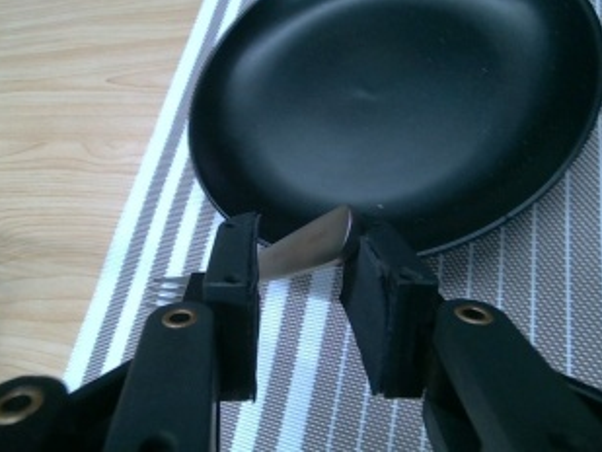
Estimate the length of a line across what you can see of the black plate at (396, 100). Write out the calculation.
True size ≈ 20.2 cm
Edges: (191, 118), (595, 118)
Size in the image = 595 − 191 = 404 px
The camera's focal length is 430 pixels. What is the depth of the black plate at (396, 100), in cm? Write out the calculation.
Depth = focal length × true size ÷ size in the image = 430 × 20.2 ÷ 404 = 21.5 cm
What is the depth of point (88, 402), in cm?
6.4
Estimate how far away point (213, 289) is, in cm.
7.6
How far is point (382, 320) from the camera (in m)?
0.08
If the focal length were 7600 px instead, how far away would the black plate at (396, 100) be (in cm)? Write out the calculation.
Depth = focal length × true size ÷ size in the image = 7600 × 20.2 ÷ 404 = 380.0 cm
